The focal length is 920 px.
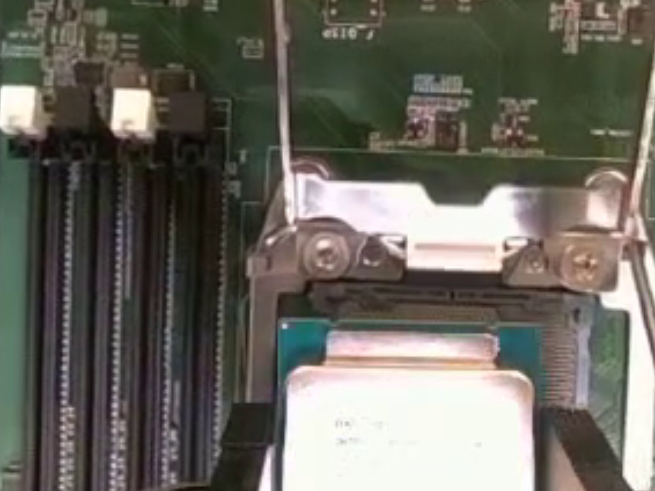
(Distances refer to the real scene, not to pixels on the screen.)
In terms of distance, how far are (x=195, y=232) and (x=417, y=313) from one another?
1.74 inches

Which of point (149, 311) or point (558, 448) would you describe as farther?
point (149, 311)

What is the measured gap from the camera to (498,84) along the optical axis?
0.168m

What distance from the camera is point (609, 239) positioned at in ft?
0.543

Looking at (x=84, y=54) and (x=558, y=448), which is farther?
(x=84, y=54)

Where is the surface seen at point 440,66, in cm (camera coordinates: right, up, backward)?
(2.1, 3.4, -16.8)

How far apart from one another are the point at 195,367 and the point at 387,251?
0.142 ft

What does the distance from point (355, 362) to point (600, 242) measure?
5.0 cm

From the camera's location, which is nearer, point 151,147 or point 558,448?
point 558,448

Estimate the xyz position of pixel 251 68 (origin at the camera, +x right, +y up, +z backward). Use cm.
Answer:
(-1.4, 3.4, -17.1)

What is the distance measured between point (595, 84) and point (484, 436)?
0.066 meters

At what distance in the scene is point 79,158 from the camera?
0.166 m

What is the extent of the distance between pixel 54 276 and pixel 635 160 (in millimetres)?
111

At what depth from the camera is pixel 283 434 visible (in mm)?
159

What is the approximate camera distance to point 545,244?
0.166m

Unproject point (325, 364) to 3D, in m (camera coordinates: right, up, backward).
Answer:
(0.000, -0.020, -0.159)

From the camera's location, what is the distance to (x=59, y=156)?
167mm

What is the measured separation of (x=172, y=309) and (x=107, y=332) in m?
0.013

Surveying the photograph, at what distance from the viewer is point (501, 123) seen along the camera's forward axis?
0.553 ft

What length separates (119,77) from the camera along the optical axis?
17.3cm

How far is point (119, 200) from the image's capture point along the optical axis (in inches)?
6.78
